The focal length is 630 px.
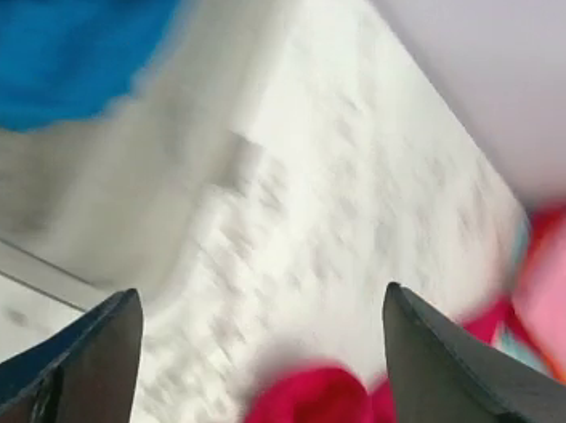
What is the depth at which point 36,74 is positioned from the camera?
33.5cm

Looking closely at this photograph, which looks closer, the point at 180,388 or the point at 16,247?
the point at 16,247

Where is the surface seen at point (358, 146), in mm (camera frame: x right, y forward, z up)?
(71, 603, 62)

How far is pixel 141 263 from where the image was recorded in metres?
0.41

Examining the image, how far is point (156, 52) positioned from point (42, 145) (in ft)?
0.30

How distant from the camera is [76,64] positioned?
350mm

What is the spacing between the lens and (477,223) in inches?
30.51

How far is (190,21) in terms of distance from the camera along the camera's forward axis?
1.506ft

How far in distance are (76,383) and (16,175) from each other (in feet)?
0.93

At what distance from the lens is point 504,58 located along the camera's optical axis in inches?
26.16

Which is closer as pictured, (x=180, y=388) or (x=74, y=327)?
(x=74, y=327)

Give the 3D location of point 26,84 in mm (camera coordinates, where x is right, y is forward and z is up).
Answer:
(-137, 332, 68)

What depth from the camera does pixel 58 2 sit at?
0.34 meters

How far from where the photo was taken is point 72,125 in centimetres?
37.9

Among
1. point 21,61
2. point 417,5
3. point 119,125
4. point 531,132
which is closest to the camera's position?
point 21,61

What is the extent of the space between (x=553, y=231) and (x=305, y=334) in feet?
1.45

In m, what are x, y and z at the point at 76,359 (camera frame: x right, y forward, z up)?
(-0.033, 0.099, -0.024)

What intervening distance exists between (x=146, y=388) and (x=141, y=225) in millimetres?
106

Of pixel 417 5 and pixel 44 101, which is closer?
pixel 44 101

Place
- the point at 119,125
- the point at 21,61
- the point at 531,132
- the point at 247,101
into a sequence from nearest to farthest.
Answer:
the point at 21,61 → the point at 119,125 → the point at 247,101 → the point at 531,132

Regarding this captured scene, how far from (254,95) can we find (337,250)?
15.8 cm

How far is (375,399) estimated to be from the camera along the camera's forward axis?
573 millimetres

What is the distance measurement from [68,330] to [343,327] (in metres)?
0.46
